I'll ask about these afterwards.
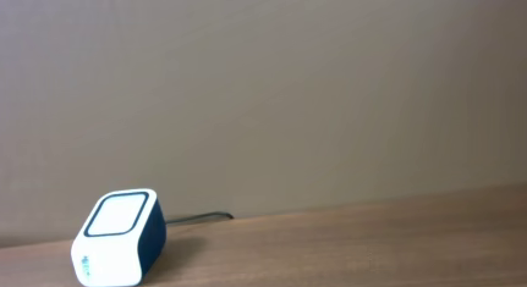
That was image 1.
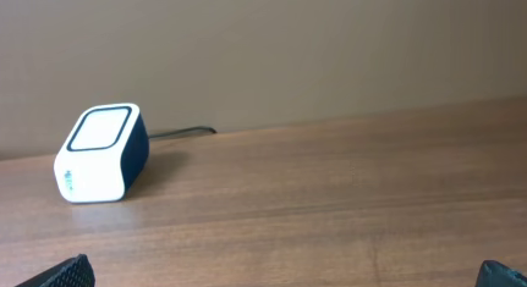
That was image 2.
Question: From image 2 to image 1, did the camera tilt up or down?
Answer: up

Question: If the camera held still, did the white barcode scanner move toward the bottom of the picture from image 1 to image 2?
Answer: no

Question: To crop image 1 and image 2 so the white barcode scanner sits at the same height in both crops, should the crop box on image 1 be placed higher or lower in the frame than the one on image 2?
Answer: lower

